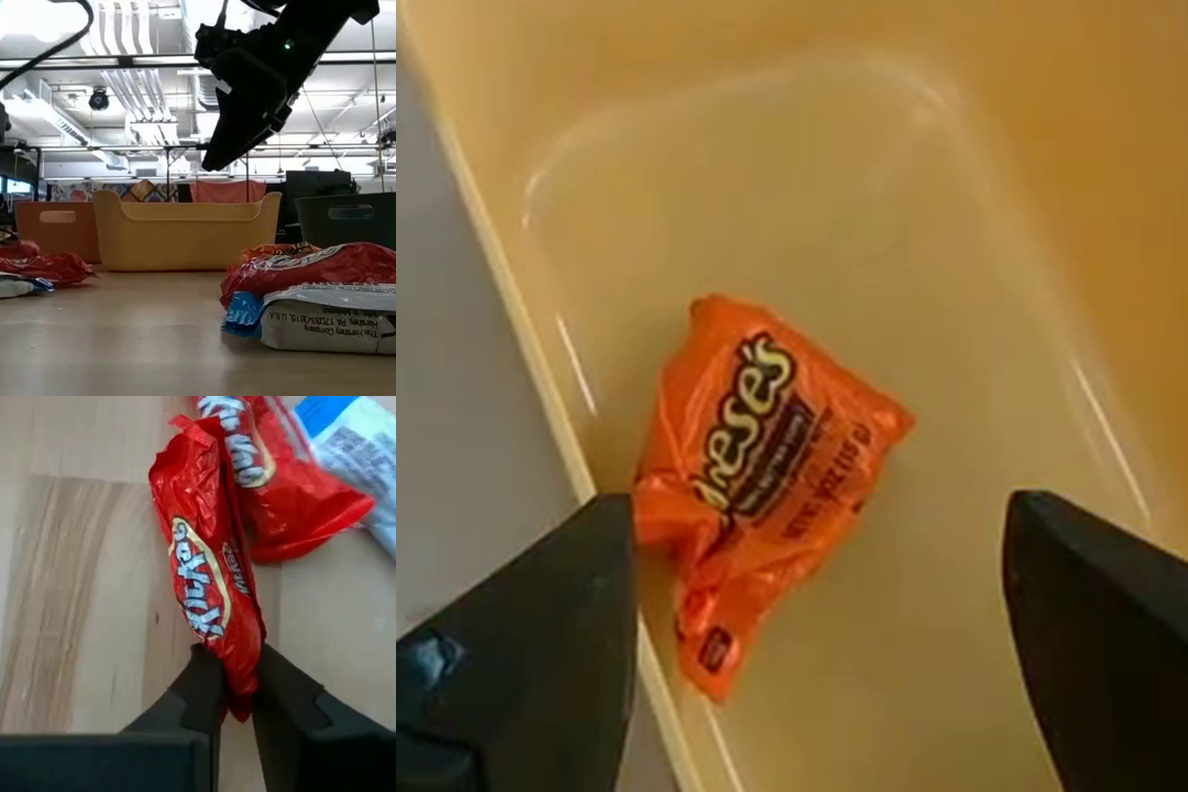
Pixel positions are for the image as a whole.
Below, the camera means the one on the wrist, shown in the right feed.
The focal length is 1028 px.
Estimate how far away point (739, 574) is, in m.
0.180
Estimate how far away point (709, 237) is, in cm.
22.9
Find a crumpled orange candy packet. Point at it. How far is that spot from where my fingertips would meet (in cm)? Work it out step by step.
Where the fingertips would meet: pixel (849, 548), depth ~ 10.9 cm
Crumpled orange candy packet: pixel (764, 460), depth ~ 19.9 cm
Forward = object depth - fingertip depth = 19.9 - 10.9 = 9.0 cm
Right of the fingertips ~ -0.8 cm
Down from the fingertips ~ -0.2 cm
Total distance = sqrt(forward**2 + right**2 + down**2) = sqrt(9.0**2 + (-0.8)**2 + (-0.2)**2) = 9.0 cm
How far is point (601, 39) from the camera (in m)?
0.209
